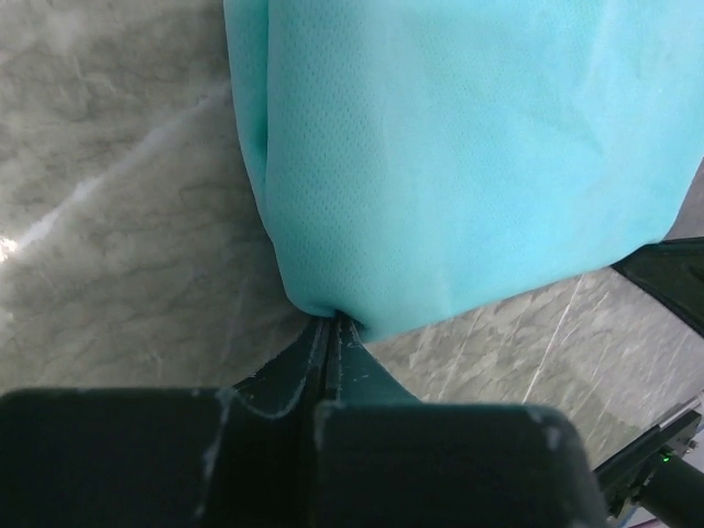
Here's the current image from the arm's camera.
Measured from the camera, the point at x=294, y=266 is 0.125 metres away.
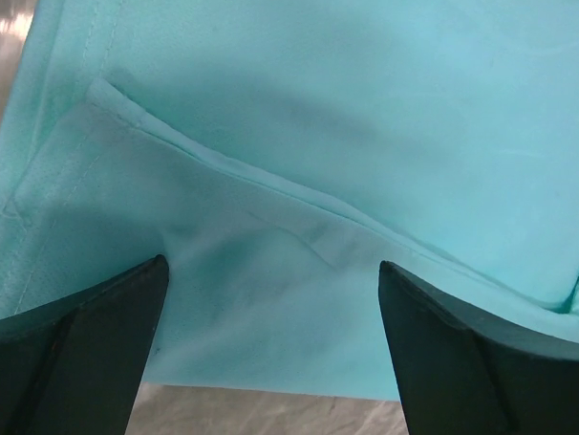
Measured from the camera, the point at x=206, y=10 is 0.130 metres away.
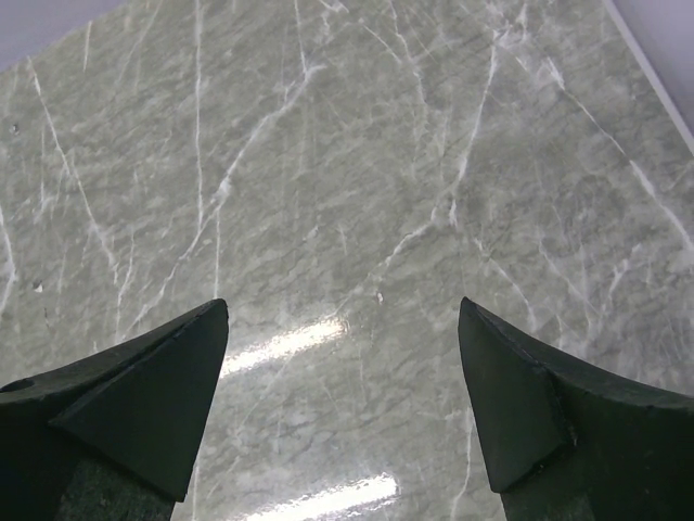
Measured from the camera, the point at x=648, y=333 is 0.302 metres away.
